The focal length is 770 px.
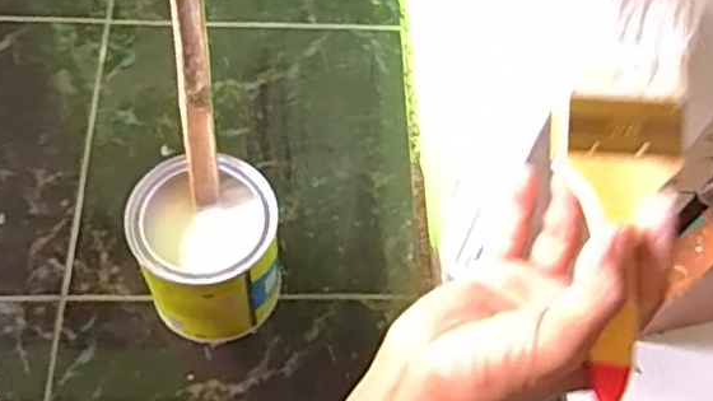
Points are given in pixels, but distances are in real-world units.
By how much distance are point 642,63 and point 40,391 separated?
0.502 meters

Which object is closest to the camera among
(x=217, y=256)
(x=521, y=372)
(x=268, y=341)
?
(x=521, y=372)

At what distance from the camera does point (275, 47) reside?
30.67 inches

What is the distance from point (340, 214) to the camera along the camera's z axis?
69.6cm

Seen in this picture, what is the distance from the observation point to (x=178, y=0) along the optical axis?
1.705 feet

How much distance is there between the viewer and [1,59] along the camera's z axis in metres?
0.755

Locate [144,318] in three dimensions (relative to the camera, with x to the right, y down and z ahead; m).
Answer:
(-0.174, 0.097, 0.636)

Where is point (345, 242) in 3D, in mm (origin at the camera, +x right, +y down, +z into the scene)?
(-10, 37, 684)

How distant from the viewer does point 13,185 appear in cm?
68.9

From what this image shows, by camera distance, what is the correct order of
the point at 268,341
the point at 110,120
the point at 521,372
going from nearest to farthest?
the point at 521,372 → the point at 268,341 → the point at 110,120

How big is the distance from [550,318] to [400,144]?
0.430 meters

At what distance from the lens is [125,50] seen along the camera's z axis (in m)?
0.769

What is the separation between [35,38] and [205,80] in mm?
318

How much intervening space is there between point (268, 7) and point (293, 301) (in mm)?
332

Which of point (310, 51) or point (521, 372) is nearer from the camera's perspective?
point (521, 372)

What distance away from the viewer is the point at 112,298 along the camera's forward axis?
64.4cm

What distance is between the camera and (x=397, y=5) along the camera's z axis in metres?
0.826

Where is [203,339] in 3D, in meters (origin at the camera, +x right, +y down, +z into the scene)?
(-0.124, 0.112, 0.624)

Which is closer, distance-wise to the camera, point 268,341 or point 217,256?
point 217,256

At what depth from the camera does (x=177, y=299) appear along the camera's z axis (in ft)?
1.786

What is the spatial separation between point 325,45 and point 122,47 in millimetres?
201

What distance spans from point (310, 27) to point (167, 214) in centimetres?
30.3
